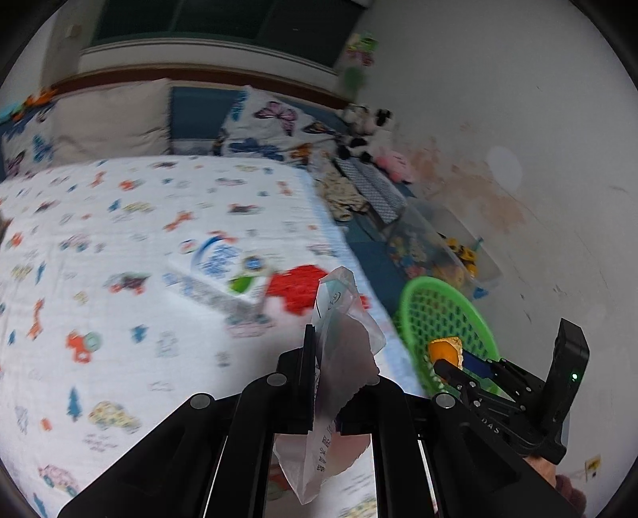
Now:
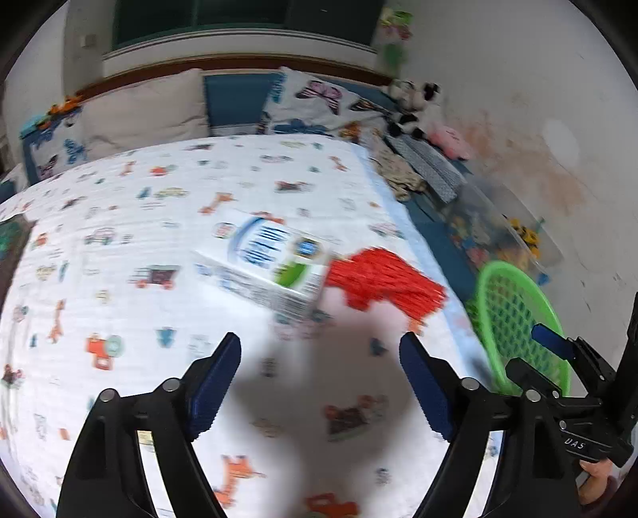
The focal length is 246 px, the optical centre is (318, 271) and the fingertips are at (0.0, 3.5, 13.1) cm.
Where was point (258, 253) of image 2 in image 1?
[215, 267]
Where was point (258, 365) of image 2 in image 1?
[215, 357]
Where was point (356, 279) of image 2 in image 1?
[292, 289]
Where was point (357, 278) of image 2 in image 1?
[293, 288]
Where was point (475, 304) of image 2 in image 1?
[399, 312]
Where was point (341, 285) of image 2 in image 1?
[279, 294]
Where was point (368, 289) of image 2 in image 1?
[301, 297]
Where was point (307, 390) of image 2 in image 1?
[253, 378]
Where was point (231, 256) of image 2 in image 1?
[194, 268]
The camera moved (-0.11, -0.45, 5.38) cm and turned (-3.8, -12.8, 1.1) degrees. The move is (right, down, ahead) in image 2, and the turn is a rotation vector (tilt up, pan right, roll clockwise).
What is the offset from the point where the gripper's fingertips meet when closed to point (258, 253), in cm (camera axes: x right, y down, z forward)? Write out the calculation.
Same point in image 1: (215, 267)
Lens distortion: too large to triangulate
Estimated depth: about 19.1 cm
Right of the camera = (x - centre x) * depth / focal length = (258 - 318) * 19.1 / 246 = -4.7 cm
Down from the camera = (y - centre y) * depth / focal length = (253 - 271) * 19.1 / 246 = -1.4 cm
From the fingertips = (right, down, depth) - fingertips = (-4.7, -1.4, 19.1) - (0.0, 3.5, 13.1) = (-4.7, -4.9, 6.0) cm
Between the fingers? no
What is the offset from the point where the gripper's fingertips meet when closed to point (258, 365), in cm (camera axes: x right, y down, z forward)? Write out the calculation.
Same point in image 1: (215, 357)
Lens distortion: too large to triangulate
Estimated depth: about 17.8 cm
Right of the camera: about -4.6 cm
Down from the camera: about 7.3 cm
From the fingertips = (right, down, depth) - fingertips = (-4.6, 7.3, 17.8) - (0.0, 3.5, 13.1) = (-4.6, 3.8, 4.7) cm
Between the fingers? no
